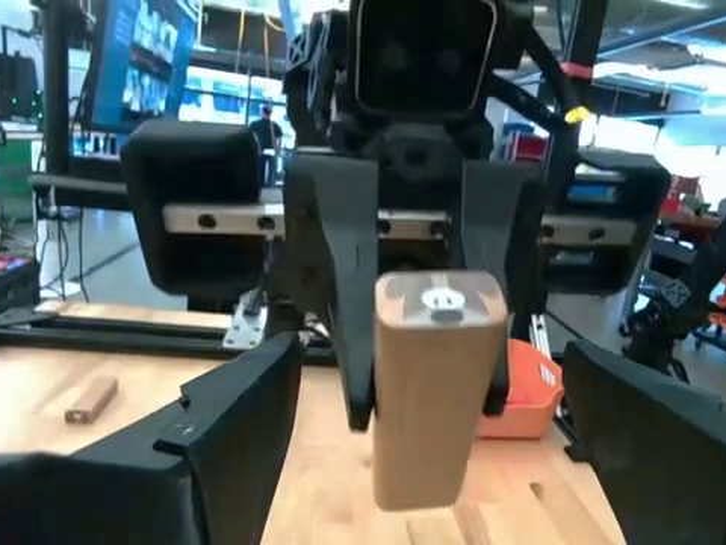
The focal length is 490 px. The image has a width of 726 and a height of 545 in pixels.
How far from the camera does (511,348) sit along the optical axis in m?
0.68

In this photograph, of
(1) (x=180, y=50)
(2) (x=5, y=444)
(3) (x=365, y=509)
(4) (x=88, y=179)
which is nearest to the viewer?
(3) (x=365, y=509)

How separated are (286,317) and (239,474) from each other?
2.151 ft

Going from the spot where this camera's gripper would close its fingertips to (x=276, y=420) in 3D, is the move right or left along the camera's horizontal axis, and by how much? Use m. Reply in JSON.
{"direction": "left", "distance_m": 0.033}

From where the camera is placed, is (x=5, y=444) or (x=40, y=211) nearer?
(x=5, y=444)

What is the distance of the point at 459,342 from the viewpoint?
96mm

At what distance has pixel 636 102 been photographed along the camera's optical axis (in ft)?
15.91

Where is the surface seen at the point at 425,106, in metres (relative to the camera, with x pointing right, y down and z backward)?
(0.024, -0.062, -0.183)

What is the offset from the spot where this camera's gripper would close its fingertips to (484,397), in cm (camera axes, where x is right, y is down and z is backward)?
(1.0, 0.8, -0.1)

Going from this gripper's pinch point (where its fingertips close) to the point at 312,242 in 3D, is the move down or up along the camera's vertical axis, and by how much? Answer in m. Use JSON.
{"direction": "up", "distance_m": 0.029}

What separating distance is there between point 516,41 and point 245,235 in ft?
0.41

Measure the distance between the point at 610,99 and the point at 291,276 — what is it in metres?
5.70

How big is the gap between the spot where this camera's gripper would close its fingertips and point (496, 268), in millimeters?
46

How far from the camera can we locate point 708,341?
138.03 inches

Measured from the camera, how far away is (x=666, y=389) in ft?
0.25

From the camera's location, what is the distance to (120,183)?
1.19 metres

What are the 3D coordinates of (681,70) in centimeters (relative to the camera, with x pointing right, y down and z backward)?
(319.0, -202.6, -466.6)

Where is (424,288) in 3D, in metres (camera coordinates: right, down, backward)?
(0.012, 0.003, -0.096)

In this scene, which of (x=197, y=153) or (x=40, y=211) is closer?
(x=197, y=153)

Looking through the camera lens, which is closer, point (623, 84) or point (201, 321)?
point (201, 321)

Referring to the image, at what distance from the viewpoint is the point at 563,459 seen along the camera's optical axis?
0.54 meters

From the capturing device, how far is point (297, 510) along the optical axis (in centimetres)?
42.5

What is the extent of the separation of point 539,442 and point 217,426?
582 millimetres

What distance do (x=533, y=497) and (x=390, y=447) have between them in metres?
0.43

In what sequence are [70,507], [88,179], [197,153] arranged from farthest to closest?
[88,179], [197,153], [70,507]

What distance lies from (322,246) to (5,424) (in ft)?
1.69

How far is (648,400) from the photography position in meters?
0.07
